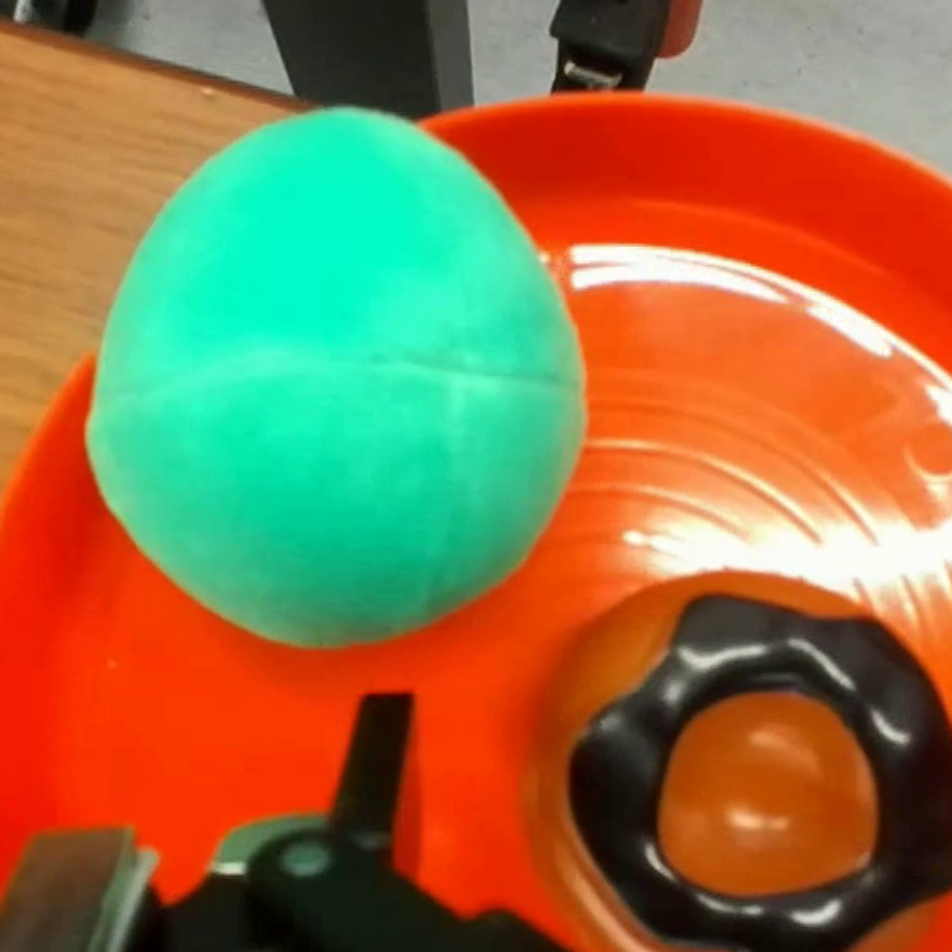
[request] Can I get the width of the ball at (340, 419)?
[reply] around 6.4 cm
[request] Estimate how far from the lens the ball at (340, 419) is.
[reply] around 14.2 cm
